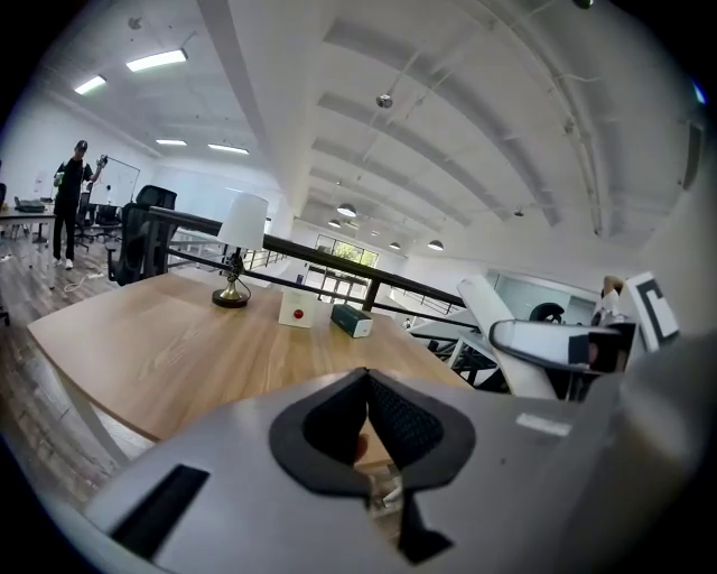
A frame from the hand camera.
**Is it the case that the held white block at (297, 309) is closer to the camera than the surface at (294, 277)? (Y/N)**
Y

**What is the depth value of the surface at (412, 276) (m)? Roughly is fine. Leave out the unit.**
6.8

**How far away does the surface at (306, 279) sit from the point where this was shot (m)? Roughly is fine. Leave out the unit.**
6.1

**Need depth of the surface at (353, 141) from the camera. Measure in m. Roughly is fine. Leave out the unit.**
3.2

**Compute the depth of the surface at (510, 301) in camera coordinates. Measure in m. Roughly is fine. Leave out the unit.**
4.7

